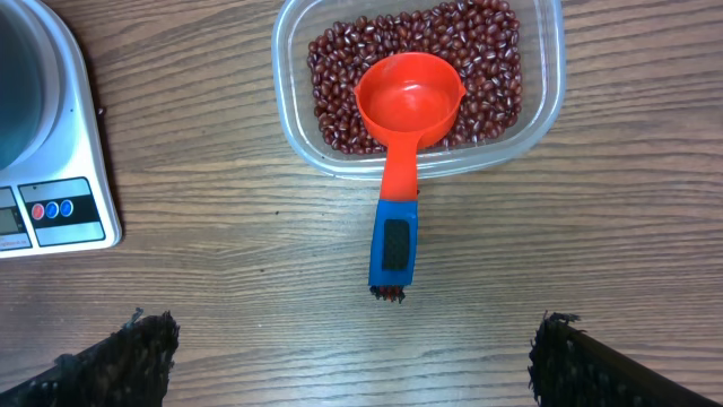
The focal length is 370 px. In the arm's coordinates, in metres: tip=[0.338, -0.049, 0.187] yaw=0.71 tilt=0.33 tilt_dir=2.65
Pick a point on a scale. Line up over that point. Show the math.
Scale: pixel (59, 216)
Spot straight below the gripper: (381, 247)
Error right in the image ≈ -0.281 m
Error up in the image ≈ -0.006 m, after correcting for the viewing angle (in raw pixels, the point is above the landing spot)
Image right, in the arm's axes = (cos(yaw), sin(yaw)) = (cos(0.71), sin(0.71)) = (0.758, 0.652)
Image up, in the arm's axes = (-sin(yaw), cos(yaw)) = (-0.652, 0.758)
Move = error right × image right + error up × image up = -0.281 × (0.758, 0.652) + (-0.006) × (-0.652, 0.758) = (-0.209, -0.188) m
New position = tip + move = (0.338, -0.049) + (-0.209, -0.188) = (0.129, -0.237) m
Distance to move = √((-0.209)² + (-0.188)²) = 0.281 m
Lined up already (within 0.02 m)? 0.281 ≥ 0.02, so no
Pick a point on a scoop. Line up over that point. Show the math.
Scoop: pixel (410, 91)
Spot straight below the gripper: (381, 247)
Error right in the image ≈ 0.013 m
Error up in the image ≈ 0.090 m
Image right, in the arm's axes = (cos(yaw), sin(yaw)) = (cos(0.71), sin(0.71)) = (0.758, 0.652)
Image up, in the arm's axes = (-sin(yaw), cos(yaw)) = (-0.652, 0.758)
Move = error right × image right + error up × image up = 0.013 × (0.758, 0.652) + 0.090 × (-0.652, 0.758) = (-0.049, 0.077) m
New position = tip + move = (0.338, -0.049) + (-0.049, 0.077) = (0.289, 0.028) m
Distance to move = √((-0.049)² + 0.077²) = 0.091 m
Lined up already (within 0.02 m)? 0.091 ≥ 0.02, so no
